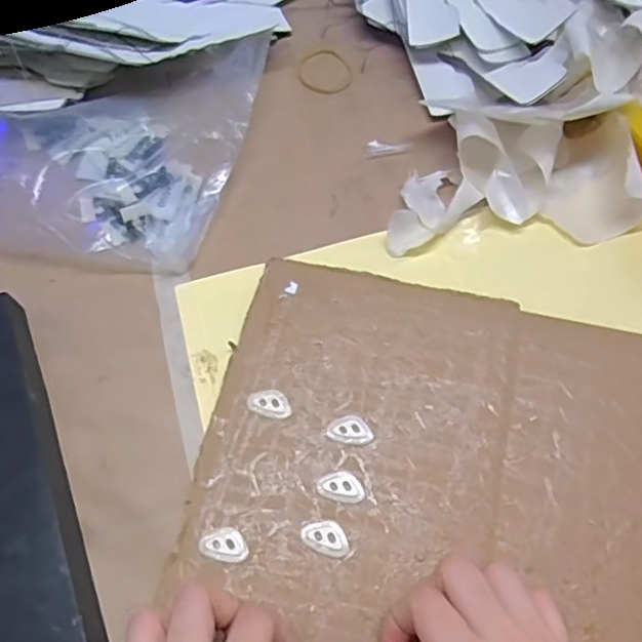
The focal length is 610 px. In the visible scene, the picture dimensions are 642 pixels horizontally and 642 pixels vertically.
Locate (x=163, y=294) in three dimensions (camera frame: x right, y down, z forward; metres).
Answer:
(-0.101, -0.017, 0.393)

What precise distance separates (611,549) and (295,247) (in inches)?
9.92

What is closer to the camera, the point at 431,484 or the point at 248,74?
the point at 431,484

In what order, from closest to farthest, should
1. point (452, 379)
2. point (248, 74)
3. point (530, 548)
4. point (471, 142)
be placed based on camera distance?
1. point (530, 548)
2. point (452, 379)
3. point (471, 142)
4. point (248, 74)

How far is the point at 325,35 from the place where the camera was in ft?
1.612

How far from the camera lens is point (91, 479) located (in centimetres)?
34.0

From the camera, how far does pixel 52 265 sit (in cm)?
40.4

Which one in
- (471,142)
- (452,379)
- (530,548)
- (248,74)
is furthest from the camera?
(248,74)

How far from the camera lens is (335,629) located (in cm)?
30.3

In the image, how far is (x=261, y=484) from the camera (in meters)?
0.336

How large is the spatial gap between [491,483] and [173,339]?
20.5cm

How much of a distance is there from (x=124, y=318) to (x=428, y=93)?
27.2 cm

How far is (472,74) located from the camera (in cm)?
44.4

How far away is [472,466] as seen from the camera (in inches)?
13.29

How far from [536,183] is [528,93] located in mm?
65

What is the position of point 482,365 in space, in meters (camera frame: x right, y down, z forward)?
(0.096, 0.026, 0.364)

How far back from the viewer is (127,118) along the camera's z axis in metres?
0.449

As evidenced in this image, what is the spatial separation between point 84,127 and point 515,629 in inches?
16.42

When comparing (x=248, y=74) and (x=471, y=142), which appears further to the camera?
(x=248, y=74)

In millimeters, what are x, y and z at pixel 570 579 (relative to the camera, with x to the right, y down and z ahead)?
(127, 131, 311)

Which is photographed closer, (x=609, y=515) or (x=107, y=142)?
(x=609, y=515)

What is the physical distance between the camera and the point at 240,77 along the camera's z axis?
44.1 centimetres

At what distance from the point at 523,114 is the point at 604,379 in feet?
0.558
